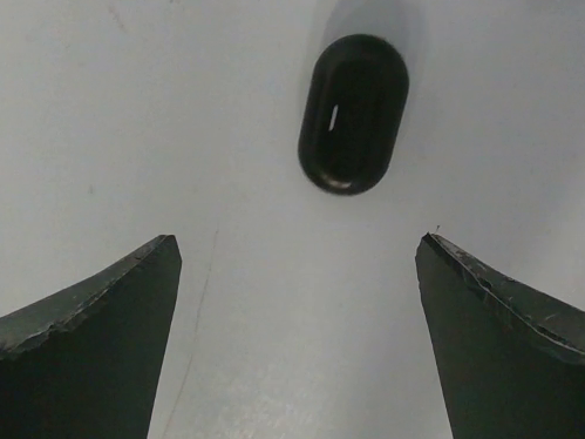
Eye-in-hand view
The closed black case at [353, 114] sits 7.3 centimeters from the gripper's fingertips.
